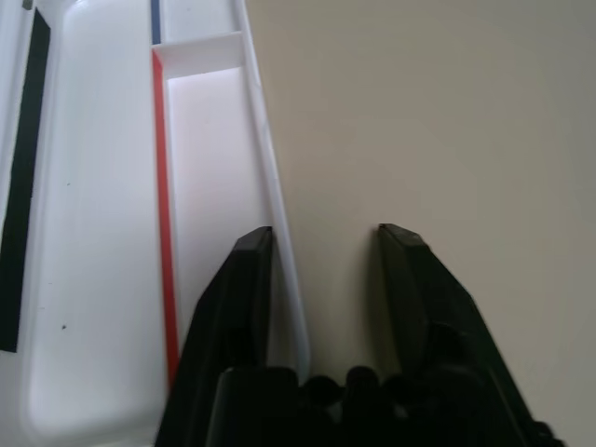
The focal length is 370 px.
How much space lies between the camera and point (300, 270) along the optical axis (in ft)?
0.454

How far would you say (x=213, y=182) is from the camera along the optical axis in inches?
6.03

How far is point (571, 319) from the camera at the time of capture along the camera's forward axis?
0.130 m

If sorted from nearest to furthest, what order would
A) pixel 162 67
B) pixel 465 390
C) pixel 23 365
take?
1. pixel 465 390
2. pixel 23 365
3. pixel 162 67

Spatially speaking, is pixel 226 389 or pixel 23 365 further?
pixel 23 365

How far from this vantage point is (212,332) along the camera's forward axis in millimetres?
78

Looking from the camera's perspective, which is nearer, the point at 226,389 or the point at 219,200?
the point at 226,389

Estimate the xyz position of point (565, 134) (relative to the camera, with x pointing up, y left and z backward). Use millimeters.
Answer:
(40, -116, -158)

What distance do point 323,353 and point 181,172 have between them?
93 millimetres

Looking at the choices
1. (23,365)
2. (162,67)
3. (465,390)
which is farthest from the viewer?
(162,67)

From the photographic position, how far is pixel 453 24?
182mm

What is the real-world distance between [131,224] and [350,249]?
8.6 centimetres

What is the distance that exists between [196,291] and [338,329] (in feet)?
0.177

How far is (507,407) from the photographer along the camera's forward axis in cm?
6.1

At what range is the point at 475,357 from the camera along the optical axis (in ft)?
0.229

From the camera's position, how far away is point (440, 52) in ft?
0.579

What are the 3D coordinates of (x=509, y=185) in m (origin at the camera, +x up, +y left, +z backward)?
(0.017, -0.087, -0.151)

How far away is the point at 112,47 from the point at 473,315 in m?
0.189

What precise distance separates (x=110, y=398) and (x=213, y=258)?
0.195 ft

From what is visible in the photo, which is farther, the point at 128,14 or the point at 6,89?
the point at 128,14

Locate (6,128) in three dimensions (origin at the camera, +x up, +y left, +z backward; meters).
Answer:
(0.037, 0.111, -0.138)

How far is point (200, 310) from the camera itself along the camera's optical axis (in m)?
0.085

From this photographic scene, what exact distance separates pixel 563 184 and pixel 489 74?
0.203 feet
